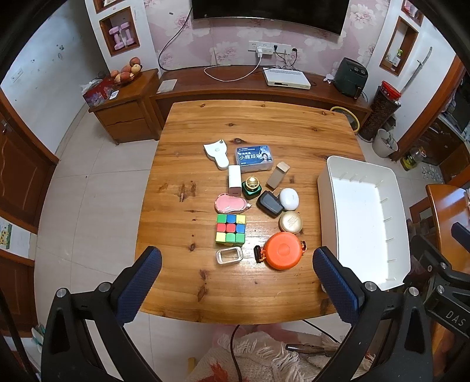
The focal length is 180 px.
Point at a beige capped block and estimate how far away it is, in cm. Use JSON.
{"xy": [278, 175], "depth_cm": 39.0}
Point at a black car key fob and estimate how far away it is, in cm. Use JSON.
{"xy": [269, 203], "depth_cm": 38.4}
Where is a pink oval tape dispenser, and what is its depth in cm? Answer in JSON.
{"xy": [231, 203], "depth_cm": 39.1}
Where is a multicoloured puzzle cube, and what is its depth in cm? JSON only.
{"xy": [231, 229], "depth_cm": 33.0}
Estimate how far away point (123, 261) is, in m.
0.93
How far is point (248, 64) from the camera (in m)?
1.18
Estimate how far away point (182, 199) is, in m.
0.41
